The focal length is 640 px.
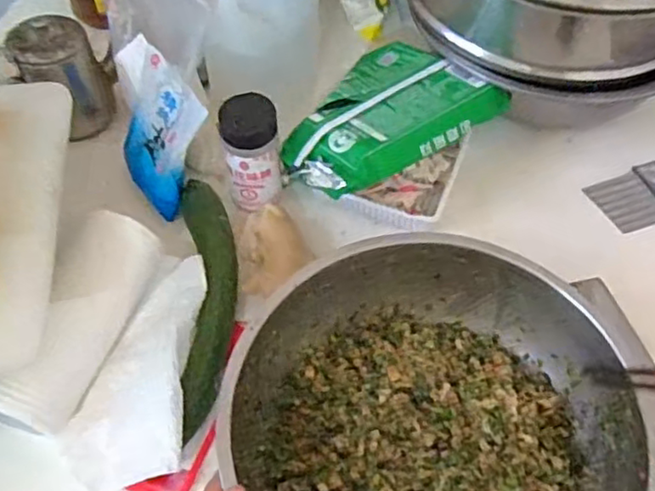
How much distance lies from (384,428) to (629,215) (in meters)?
0.379

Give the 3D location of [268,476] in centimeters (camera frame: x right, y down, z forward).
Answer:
(-4.7, 18.3, 51.1)

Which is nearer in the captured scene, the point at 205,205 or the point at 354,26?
the point at 205,205

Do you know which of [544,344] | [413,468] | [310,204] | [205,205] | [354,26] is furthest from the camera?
[354,26]

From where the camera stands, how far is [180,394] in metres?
0.537

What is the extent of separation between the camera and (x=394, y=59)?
2.387 ft

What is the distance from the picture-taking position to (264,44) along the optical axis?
67.8cm

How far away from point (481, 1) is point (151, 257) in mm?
424

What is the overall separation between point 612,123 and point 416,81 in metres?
0.253

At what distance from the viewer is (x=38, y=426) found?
52.3 centimetres

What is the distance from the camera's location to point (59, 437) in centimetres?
52.7

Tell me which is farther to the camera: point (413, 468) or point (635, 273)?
point (635, 273)

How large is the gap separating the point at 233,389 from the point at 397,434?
135mm

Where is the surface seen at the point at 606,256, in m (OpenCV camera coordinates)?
(0.291, 0.011, 0.666)

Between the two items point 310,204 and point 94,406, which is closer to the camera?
point 94,406

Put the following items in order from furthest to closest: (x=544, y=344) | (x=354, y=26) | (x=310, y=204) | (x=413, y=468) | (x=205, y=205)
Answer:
1. (x=354, y=26)
2. (x=310, y=204)
3. (x=205, y=205)
4. (x=544, y=344)
5. (x=413, y=468)

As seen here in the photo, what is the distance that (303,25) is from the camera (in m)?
0.698

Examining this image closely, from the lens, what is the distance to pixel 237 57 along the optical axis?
0.670 m

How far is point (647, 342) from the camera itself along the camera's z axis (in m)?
0.609

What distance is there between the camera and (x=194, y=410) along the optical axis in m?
0.544

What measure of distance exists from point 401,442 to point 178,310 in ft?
0.739

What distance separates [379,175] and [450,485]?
27.7 cm

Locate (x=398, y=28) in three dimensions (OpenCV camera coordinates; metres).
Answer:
(0.098, -0.302, 0.894)
